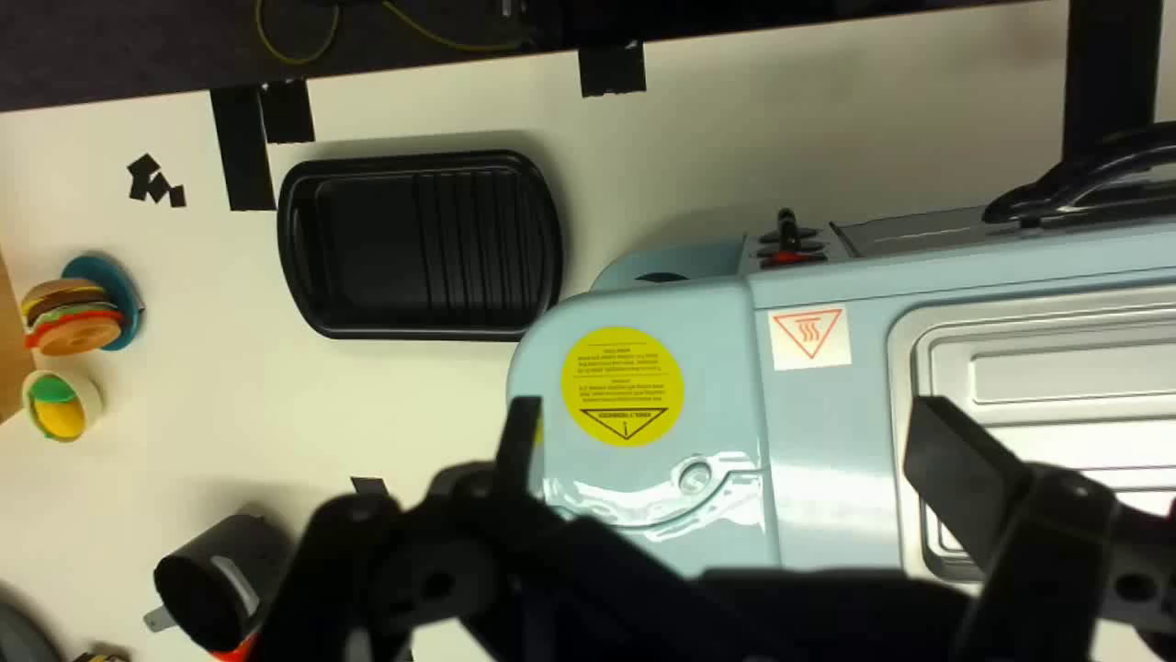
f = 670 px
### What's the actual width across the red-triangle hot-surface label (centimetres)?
3.6

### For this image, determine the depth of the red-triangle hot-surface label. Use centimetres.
32.2

